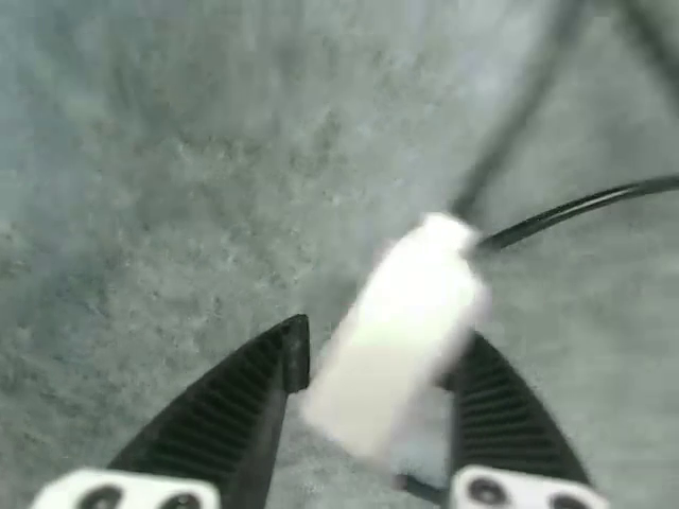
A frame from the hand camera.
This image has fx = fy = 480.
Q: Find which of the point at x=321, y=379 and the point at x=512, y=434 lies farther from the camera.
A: The point at x=321, y=379
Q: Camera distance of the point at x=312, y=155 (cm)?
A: 11.7 cm
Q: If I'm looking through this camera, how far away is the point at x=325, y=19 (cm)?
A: 10.8 cm
